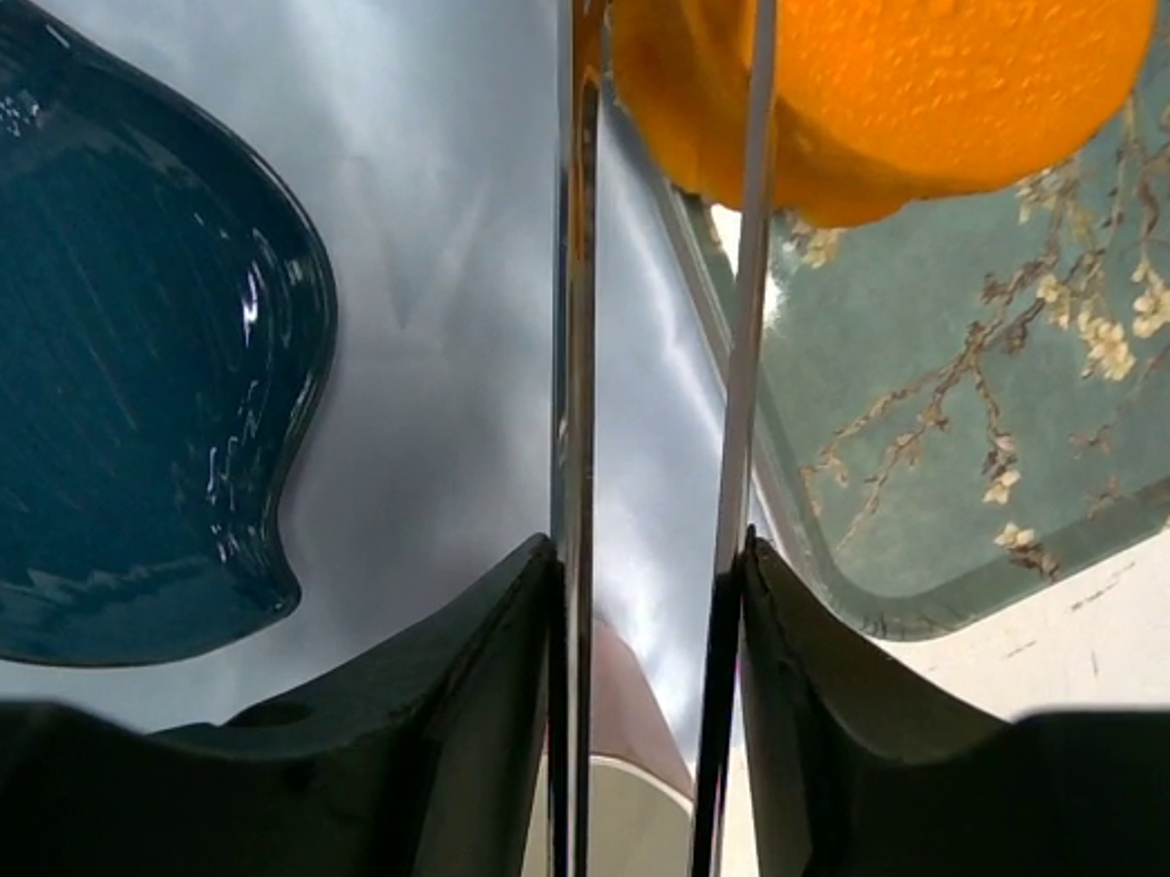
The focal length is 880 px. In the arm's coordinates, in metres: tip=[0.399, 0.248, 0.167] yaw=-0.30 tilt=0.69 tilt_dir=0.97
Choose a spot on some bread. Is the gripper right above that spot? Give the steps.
Bread: at (954, 41)
Where the gripper would land: (562, 403)
Gap right in the picture ≈ 0.077 m
Gap up in the picture ≈ 0.095 m
Picture right, in the arm's axes = (cos(yaw), sin(yaw)) = (cos(-0.30), sin(-0.30)) = (0.955, -0.296)
Picture up, in the arm's axes = (-sin(yaw), cos(yaw)) = (0.296, 0.955)
Move = gap right · picture right + gap up · picture up = 0.077 · (0.955, -0.296) + 0.095 · (0.296, 0.955) = (0.102, 0.068) m
New position = tip + move = (0.399, 0.248) + (0.102, 0.068) = (0.501, 0.316) m
Distance to move = √(0.102² + 0.068²) = 0.123 m
Lined up (within 0.02 m)? 0.123 ≥ 0.02, so no
